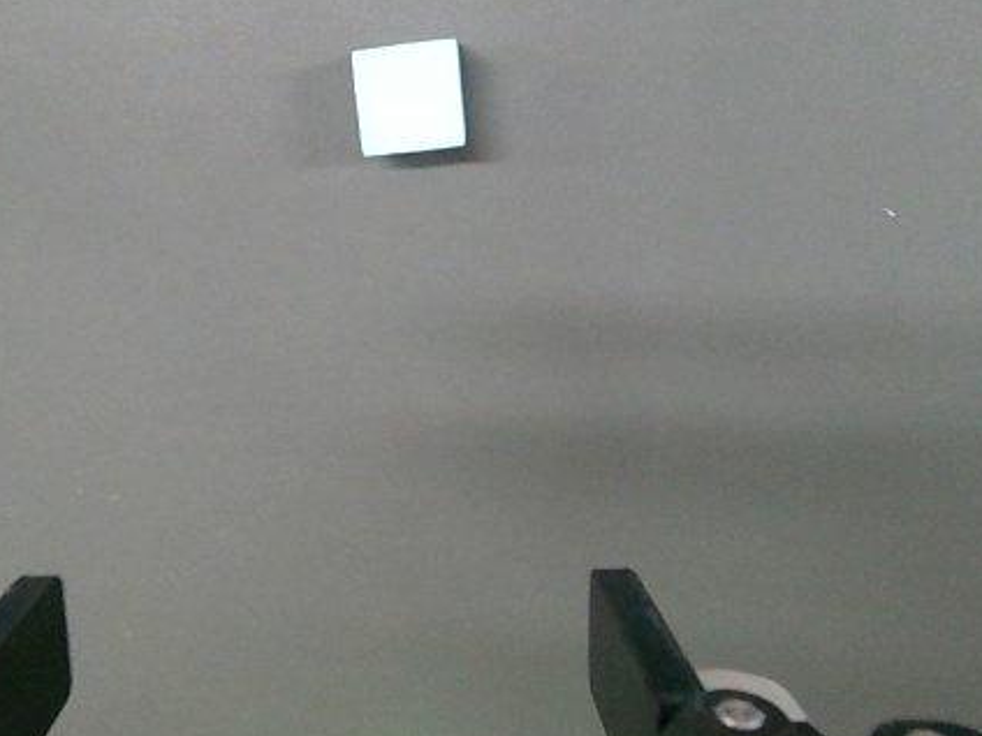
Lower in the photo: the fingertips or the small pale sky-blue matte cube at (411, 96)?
The fingertips
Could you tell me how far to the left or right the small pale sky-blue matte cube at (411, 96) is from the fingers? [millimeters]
Right by 22 mm
